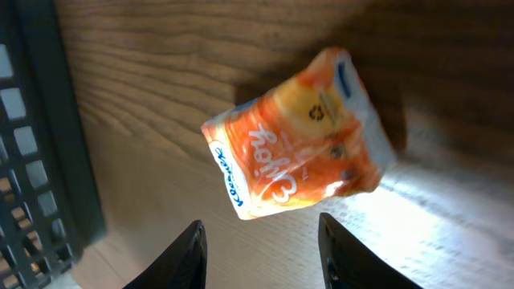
**Can you see whether the orange packet at (297, 156) or the basket at (32, 120) is farther from the camera? Tell me briefly.**
Probably the basket.

**Width across the orange packet at (297, 156), please. (Unit: meters) No need to be exact. Answer in a sentence.**
It's about 0.04 m across.

**Okay, and how long is the orange packet at (297, 156)? (Unit: meters) No need to be exact. Tell me briefly.**
0.07 m.

**Any idea how far the orange packet at (297, 156) is from the basket at (32, 120)? (Unit: meters) No need to be exact. Tell me briefly.**
Just about 0.27 m.

